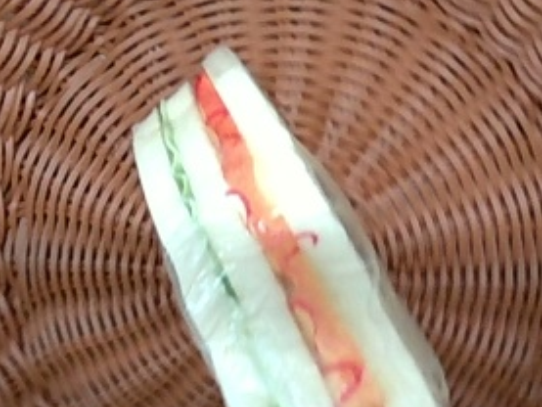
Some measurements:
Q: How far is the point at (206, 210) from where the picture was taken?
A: ~23.1 centimetres
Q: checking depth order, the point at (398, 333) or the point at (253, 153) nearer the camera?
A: the point at (398, 333)
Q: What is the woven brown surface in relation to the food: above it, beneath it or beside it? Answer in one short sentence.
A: The woven brown surface is beneath the food.
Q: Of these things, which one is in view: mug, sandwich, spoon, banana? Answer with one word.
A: Sandwich
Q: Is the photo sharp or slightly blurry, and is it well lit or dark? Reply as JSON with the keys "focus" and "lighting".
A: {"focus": "slightly blurry", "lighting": "well lit"}
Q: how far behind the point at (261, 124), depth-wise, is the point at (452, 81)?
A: ~4.2 centimetres
